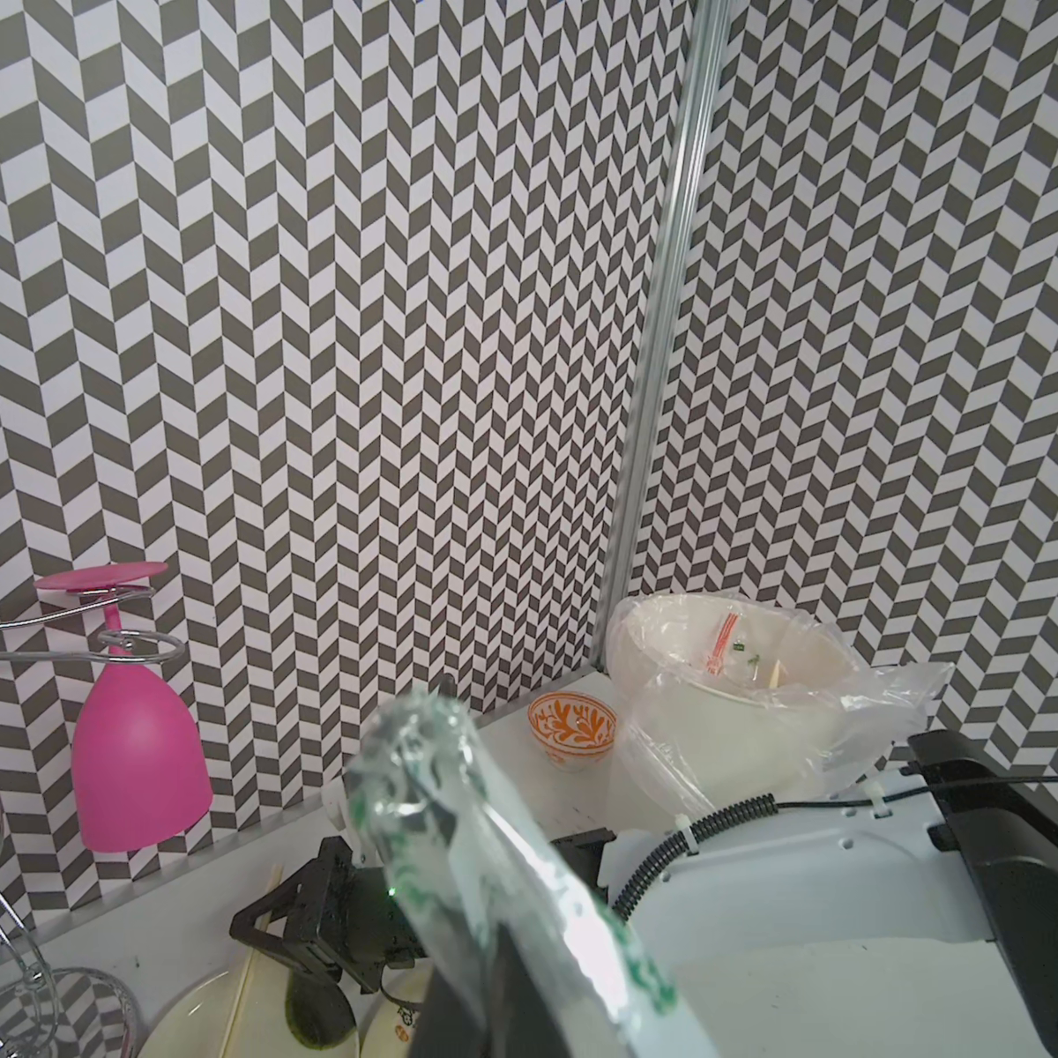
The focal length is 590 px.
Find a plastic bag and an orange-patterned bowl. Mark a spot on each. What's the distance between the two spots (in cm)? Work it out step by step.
Plastic bag: at (755, 711), depth ≈ 42.1 cm
Orange-patterned bowl: at (573, 721), depth ≈ 72.5 cm
Offset across the image ≈ 10.6 cm
Depth offset = 72.5 - 42.1 = 30.4 cm
Distance = √(offset across the image² + depth offset²) = √(10.6² + 30.4²) = 32.2 cm
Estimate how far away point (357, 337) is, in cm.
52.1
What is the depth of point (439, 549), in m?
0.66
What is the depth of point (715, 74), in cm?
66.0
